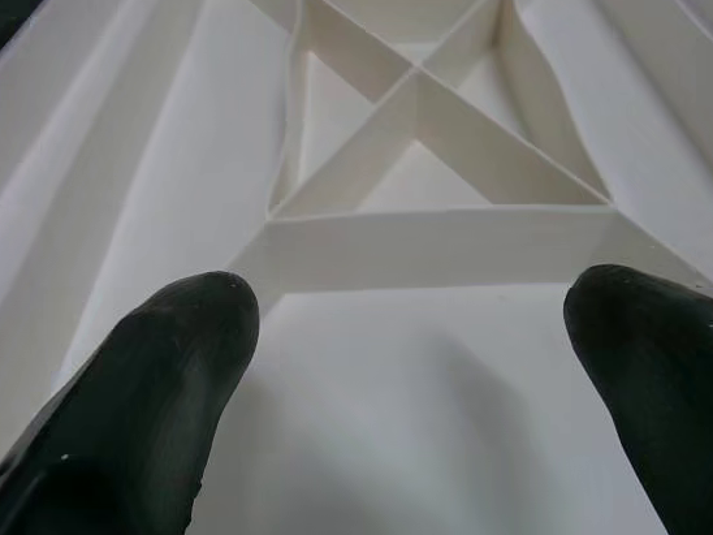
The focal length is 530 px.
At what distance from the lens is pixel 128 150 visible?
18.6 centimetres

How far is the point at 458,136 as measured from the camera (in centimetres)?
17.8

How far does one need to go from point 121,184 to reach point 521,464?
149mm

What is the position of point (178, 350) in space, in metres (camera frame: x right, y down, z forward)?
(-0.024, 0.011, 0.071)

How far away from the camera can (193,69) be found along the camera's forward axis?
21.7 cm

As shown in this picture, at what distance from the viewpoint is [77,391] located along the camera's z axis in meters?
0.062

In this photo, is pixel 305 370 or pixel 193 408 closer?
pixel 193 408

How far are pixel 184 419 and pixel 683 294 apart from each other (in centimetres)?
7.2

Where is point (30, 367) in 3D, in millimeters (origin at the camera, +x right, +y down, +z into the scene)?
(-81, 25, 133)

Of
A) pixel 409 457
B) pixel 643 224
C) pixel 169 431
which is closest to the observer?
pixel 169 431

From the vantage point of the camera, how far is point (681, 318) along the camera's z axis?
0.230 feet

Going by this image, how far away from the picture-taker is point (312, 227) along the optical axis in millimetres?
139

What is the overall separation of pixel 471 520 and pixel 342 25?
18.3cm

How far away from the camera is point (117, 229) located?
6.57 inches

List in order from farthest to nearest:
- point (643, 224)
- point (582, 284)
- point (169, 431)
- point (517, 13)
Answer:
point (517, 13) > point (643, 224) > point (582, 284) > point (169, 431)

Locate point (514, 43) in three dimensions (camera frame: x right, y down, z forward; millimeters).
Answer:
(65, -93, 216)

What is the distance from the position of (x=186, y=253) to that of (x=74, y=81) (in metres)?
0.099

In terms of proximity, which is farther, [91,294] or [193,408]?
[91,294]

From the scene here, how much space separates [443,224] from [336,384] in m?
0.049

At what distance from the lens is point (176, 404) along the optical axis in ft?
0.223

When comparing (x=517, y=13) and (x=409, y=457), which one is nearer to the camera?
(x=409, y=457)

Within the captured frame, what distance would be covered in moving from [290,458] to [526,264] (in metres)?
0.082

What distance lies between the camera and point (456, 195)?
0.177 metres
